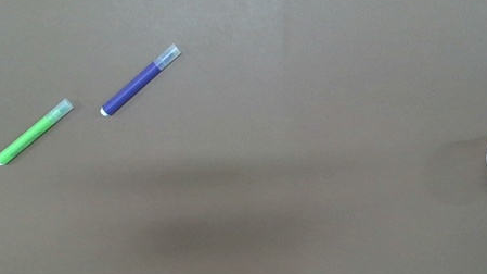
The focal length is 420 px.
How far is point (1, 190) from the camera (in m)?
0.592
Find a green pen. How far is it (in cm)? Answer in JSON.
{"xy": [64, 108], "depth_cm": 56.4}
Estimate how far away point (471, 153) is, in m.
0.582
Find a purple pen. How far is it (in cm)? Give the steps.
Location: (170, 54)
Edge pixels: (102, 114), (177, 48)
Apparent size = sqrt((177 - 102)**2 + (114 - 48)**2) = 100 px
Real size ~ 13.4 cm
Depth = focal length * real size / apparent size = 420 * 13.4 / 100 = 56.3 cm
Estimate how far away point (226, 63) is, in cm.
55.6
